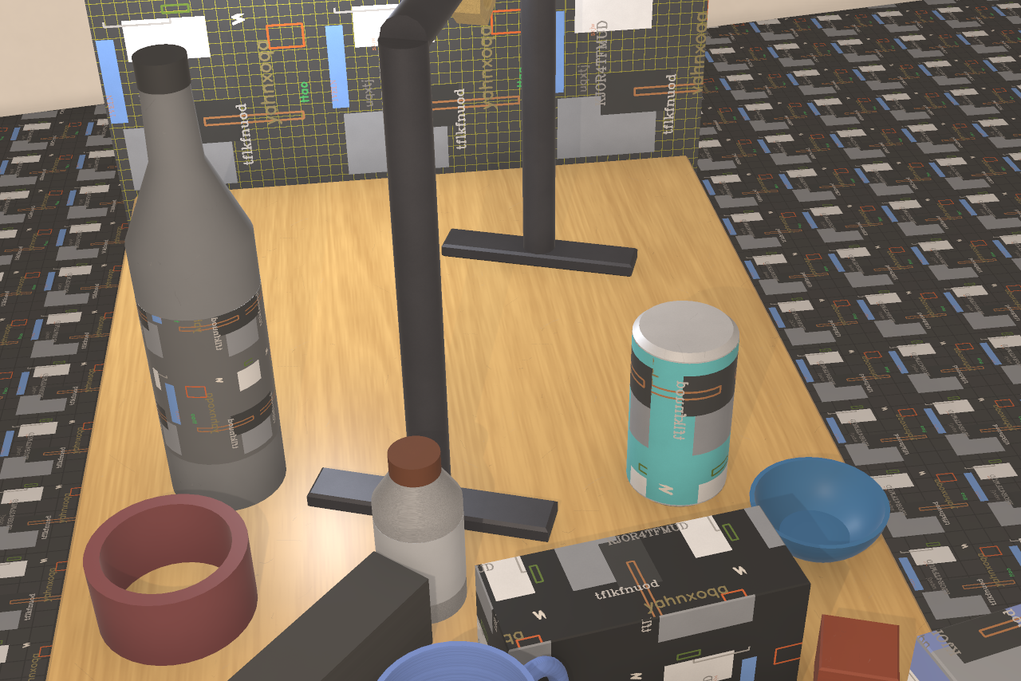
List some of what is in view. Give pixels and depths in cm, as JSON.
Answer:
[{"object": "can", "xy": [681, 402], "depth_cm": 85.6}]

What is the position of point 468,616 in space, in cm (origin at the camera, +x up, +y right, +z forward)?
(-16.4, -2.5, 83.2)

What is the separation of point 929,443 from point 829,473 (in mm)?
1606

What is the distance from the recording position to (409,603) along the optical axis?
2.548 ft

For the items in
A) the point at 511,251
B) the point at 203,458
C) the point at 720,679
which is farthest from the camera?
the point at 511,251

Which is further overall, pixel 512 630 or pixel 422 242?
pixel 422 242

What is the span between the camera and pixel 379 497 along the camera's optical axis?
79.5 centimetres

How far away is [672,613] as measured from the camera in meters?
0.708

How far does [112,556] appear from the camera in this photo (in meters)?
0.833

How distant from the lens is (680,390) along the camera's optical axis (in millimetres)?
851

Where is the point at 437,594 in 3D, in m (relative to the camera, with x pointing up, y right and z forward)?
(-0.148, -0.042, 0.815)

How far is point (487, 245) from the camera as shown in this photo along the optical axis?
1163 mm

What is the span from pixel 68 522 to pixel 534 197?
1436mm

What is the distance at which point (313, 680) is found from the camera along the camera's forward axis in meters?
0.726

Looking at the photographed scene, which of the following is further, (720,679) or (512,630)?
(720,679)

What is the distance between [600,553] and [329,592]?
15.4cm

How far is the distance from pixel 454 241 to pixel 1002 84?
283.8cm

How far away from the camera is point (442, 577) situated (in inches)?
31.89
